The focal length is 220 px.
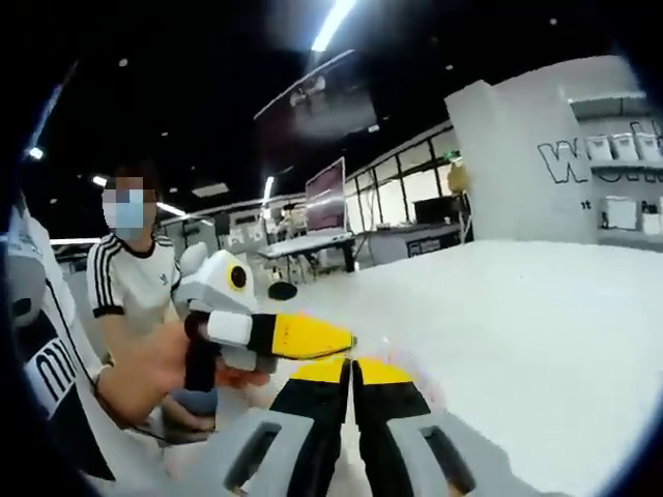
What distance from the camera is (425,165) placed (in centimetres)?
379.5

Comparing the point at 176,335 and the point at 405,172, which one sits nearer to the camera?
the point at 176,335

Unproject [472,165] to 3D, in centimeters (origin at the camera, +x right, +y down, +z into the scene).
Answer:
(167.6, -121.8, 233.2)

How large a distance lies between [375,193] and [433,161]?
1865 mm

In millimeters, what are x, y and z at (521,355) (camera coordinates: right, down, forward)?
(203, 113, 171)

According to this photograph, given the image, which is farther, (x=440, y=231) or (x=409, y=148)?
(x=409, y=148)

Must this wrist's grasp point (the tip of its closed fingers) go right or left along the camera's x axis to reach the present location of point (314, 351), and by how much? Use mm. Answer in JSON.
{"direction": "left", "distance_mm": 29}

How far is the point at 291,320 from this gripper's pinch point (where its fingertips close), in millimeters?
48

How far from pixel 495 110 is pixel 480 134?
43.3cm

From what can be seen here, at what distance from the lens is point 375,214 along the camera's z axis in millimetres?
5371

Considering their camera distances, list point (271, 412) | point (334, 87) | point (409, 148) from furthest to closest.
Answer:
point (409, 148)
point (334, 87)
point (271, 412)

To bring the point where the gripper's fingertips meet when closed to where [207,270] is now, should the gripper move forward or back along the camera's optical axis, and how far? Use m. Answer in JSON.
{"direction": "forward", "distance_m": 0.046}

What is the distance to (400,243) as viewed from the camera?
2.374 meters

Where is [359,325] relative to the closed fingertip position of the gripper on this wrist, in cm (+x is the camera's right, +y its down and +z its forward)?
(1.3, 5.8, 22.5)

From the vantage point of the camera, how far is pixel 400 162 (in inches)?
170.56

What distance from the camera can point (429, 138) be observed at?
3.500m

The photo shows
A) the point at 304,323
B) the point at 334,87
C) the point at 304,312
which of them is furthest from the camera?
the point at 334,87

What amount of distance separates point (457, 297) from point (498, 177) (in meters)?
2.616

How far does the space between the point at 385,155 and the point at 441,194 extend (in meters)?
1.716

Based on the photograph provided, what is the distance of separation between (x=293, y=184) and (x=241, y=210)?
4.841 ft

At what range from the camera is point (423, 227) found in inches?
99.19

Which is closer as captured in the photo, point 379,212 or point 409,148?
point 409,148

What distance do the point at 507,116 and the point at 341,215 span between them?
275.4 cm

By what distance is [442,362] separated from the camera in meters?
0.212

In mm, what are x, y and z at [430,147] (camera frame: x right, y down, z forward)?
(1617, -2096, 3552)

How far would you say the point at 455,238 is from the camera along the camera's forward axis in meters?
2.558

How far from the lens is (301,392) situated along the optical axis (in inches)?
2.74
